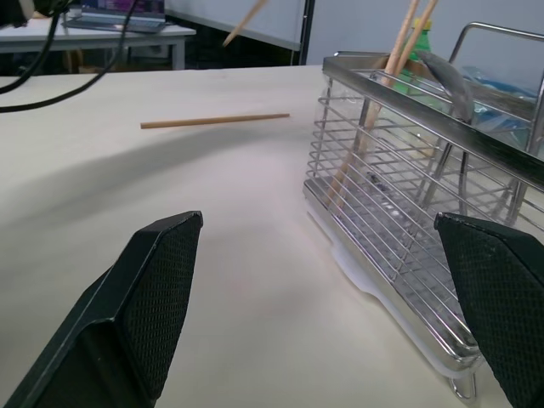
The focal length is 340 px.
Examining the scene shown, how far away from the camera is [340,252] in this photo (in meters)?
0.27

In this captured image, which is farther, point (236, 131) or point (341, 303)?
point (236, 131)

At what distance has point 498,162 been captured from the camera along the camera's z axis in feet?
0.46

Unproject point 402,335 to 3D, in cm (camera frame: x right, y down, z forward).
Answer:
(8.9, 8.7, 21.9)

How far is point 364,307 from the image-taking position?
236mm

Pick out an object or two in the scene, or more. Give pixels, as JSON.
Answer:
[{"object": "basket", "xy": [399, 195]}]

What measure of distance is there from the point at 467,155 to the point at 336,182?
12.4 cm

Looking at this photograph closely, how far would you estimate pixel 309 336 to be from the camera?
21.3cm

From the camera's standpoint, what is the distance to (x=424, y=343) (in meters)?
0.21

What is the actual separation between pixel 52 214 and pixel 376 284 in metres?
0.27

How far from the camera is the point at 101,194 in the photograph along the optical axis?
0.32 meters

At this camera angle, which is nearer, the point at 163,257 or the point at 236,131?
the point at 163,257

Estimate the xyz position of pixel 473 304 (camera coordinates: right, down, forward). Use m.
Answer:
(0.050, 0.025, 0.081)

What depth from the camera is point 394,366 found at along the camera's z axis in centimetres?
20.0

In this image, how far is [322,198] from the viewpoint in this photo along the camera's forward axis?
0.30m

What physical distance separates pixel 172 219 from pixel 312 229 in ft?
0.75

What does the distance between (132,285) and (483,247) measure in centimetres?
7.7

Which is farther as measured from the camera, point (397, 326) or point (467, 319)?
point (397, 326)
